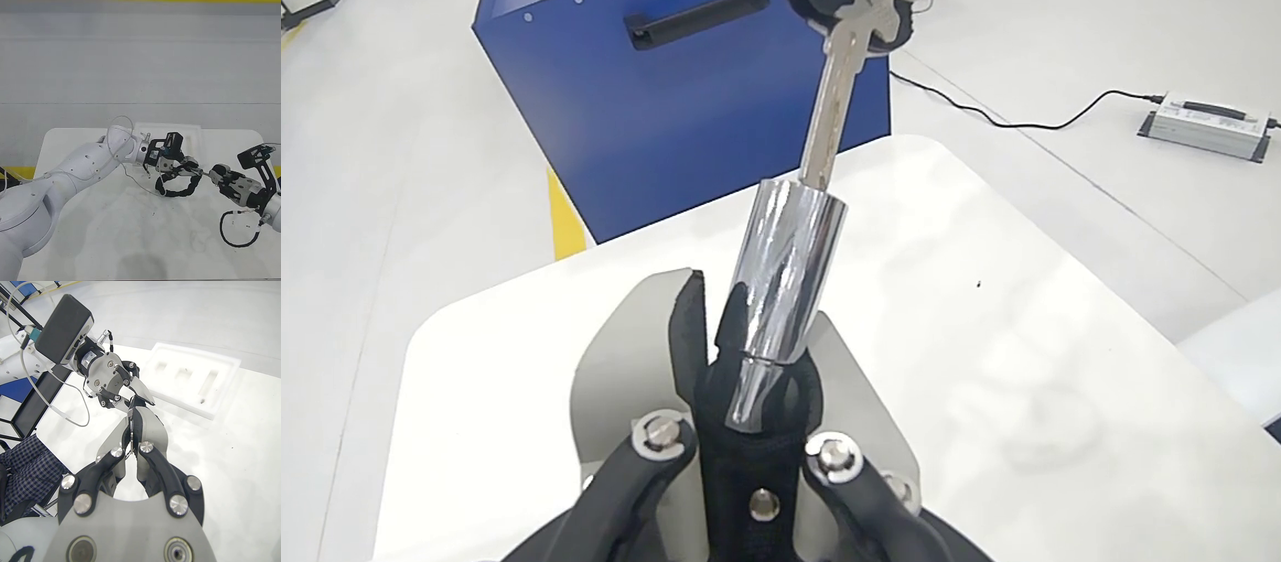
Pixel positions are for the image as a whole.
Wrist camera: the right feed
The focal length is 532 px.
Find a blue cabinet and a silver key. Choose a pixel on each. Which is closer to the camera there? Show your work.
Blue cabinet: at (671, 9), depth ≈ 50.4 cm
Silver key: at (835, 101), depth ≈ 11.4 cm
Depths: 11.4 < 50.4
Closer: silver key
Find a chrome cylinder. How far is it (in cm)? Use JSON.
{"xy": [777, 282], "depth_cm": 11.3}
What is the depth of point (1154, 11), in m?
1.782
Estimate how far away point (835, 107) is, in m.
0.114
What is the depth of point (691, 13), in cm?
49.1
